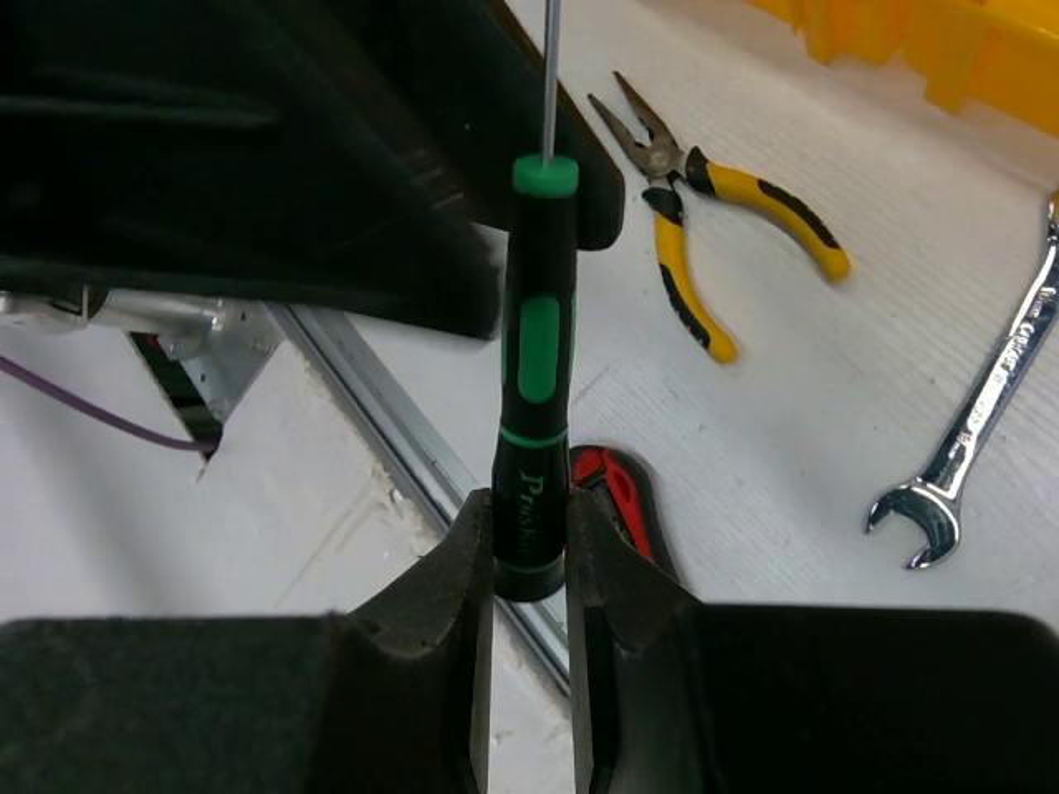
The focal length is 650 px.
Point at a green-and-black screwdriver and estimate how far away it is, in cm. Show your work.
Location: (531, 397)
Opposite edges: (505, 299), (573, 301)
Size in pixels = √((573 − 505)² + (301 − 299)²) = 68 px
Actual size ≈ 1.1 cm
Distance = focal length × actual size / size in pixels = 650 × 1.1 / 68 = 10.5 cm
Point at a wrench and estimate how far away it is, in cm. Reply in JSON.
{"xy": [977, 414], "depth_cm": 26.3}
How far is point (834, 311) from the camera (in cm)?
29.0
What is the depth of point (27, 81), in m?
0.087
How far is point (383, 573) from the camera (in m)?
0.394
